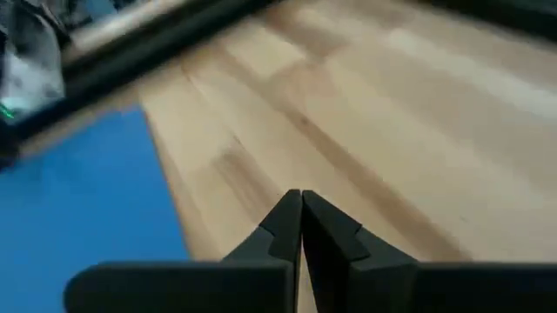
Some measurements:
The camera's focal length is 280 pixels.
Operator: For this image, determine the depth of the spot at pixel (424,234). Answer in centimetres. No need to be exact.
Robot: 12
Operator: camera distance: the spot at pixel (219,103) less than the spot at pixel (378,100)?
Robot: no
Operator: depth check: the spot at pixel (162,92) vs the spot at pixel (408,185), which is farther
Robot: spot at pixel (162,92)
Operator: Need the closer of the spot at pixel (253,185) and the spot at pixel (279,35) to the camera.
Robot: spot at pixel (253,185)
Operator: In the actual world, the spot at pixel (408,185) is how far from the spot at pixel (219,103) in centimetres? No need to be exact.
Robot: 15
